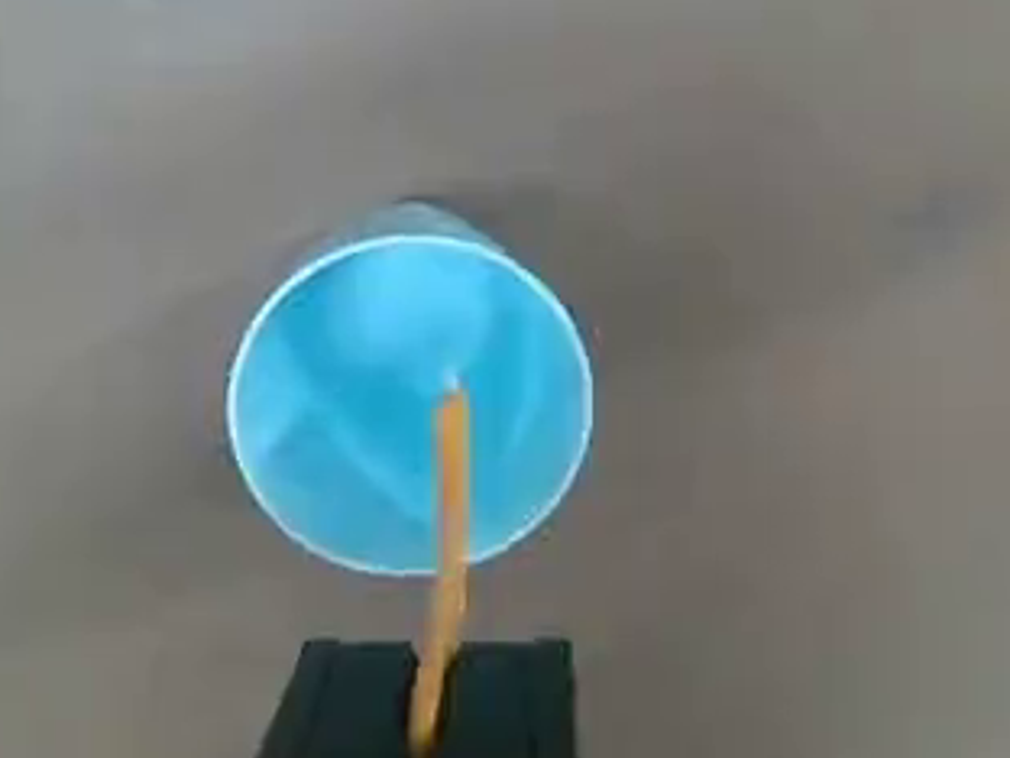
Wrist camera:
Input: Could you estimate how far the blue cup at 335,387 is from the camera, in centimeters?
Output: Depth: 32.6 centimeters.
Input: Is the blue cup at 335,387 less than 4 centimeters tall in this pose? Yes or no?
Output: No
